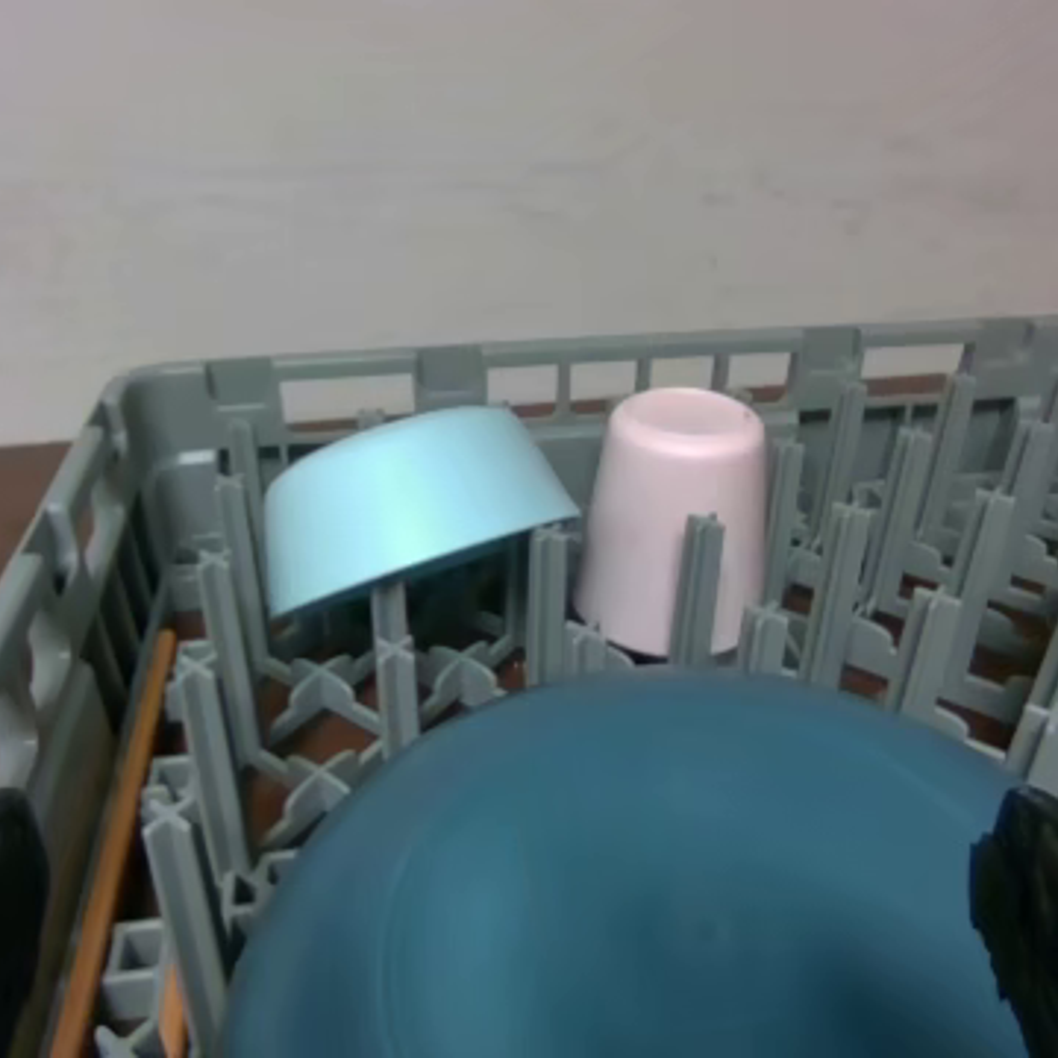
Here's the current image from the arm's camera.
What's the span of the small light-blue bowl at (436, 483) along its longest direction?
0.096 m
